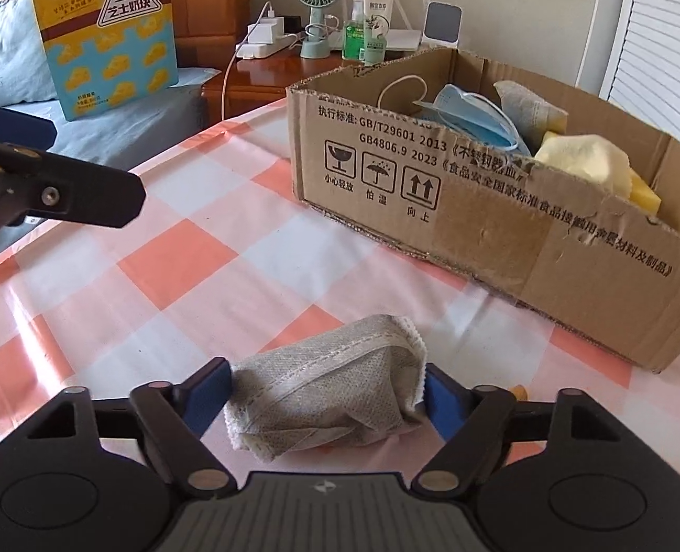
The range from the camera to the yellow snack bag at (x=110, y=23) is 0.478 meters.
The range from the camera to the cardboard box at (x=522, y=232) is 0.168 meters.
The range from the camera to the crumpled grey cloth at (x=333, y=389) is 0.122 meters.
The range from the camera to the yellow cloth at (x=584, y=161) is 0.188 meters.
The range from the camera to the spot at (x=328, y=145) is 0.207 meters.
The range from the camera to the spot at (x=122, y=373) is 0.158 meters.
